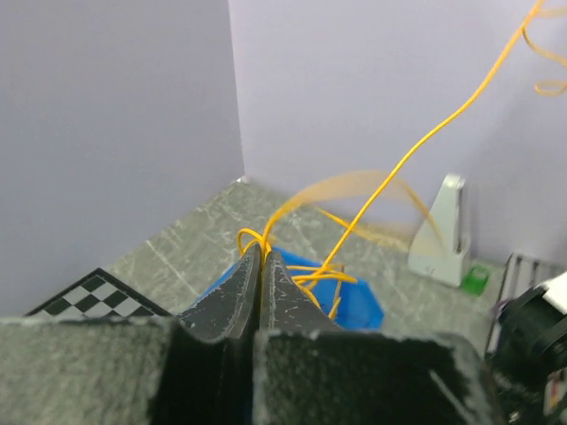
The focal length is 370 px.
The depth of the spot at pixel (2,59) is 53 centimetres.
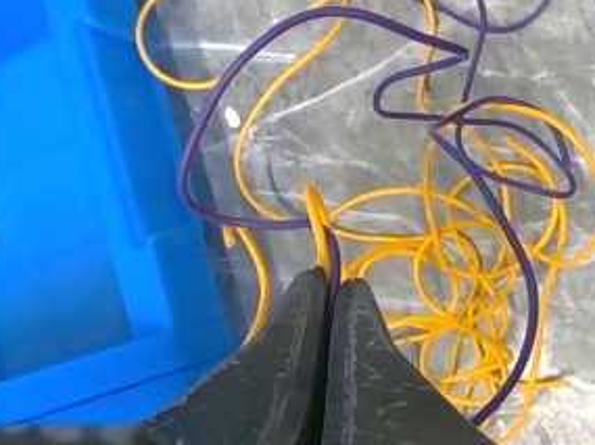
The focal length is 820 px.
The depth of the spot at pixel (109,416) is 23 centimetres.
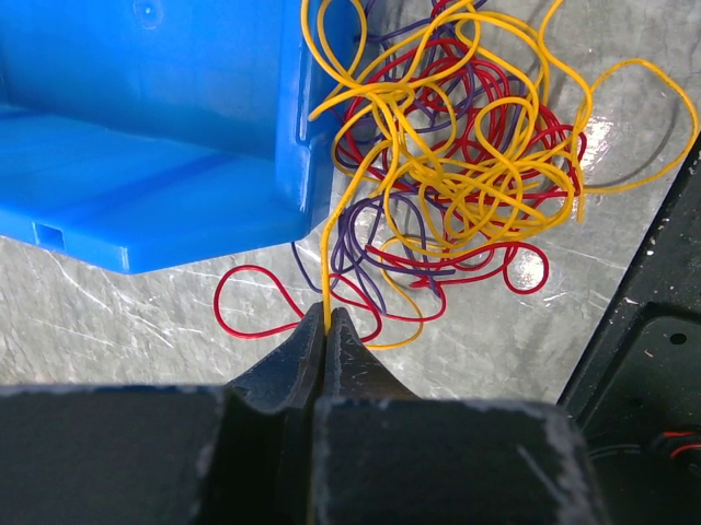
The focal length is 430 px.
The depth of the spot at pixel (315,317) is 13 centimetres.
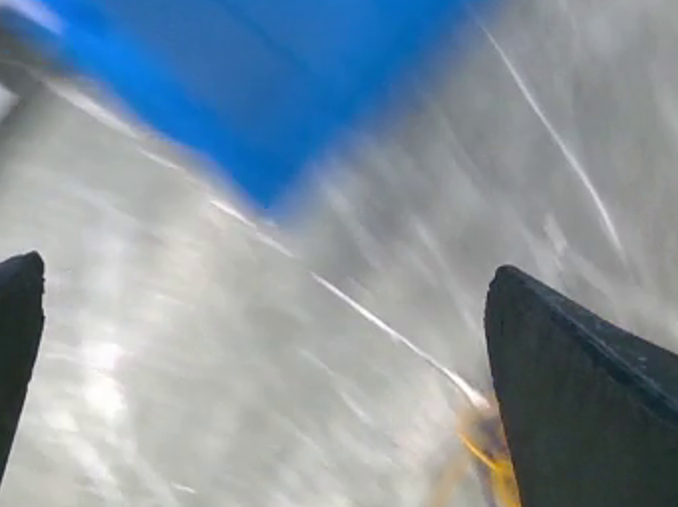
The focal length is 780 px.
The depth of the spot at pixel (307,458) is 40 centimetres.
